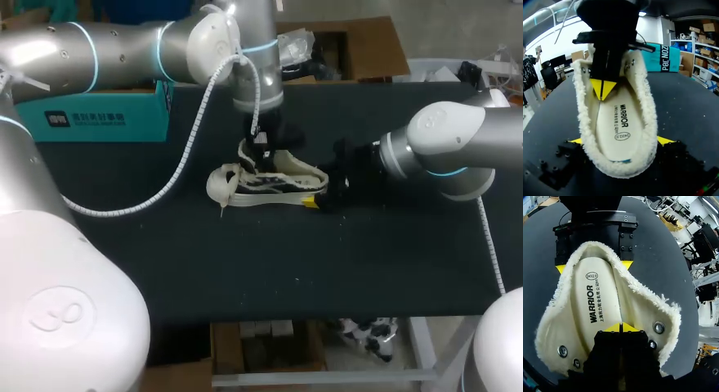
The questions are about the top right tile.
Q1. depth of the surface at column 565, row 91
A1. 297 mm

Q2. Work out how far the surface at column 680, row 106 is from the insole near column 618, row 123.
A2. 145 mm

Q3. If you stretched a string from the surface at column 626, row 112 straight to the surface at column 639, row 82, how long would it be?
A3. 43 mm

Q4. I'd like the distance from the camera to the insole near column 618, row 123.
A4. 100 mm

